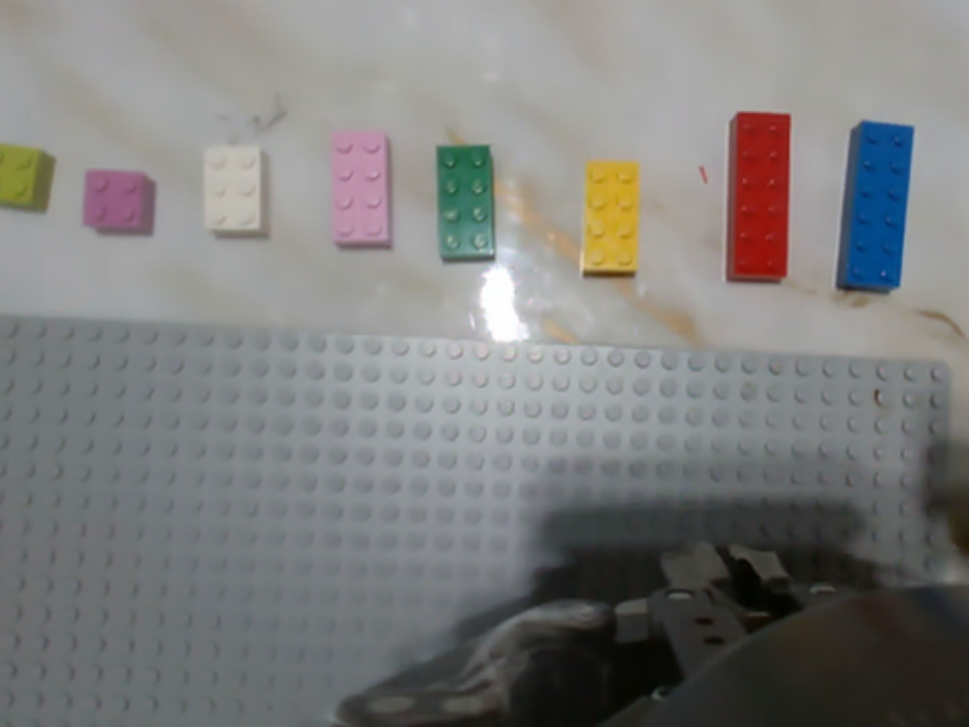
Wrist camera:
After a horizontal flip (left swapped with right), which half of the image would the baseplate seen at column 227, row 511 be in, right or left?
right
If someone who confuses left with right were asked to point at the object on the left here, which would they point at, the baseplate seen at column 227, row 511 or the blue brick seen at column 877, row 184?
the blue brick
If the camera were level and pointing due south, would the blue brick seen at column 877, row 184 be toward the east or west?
west
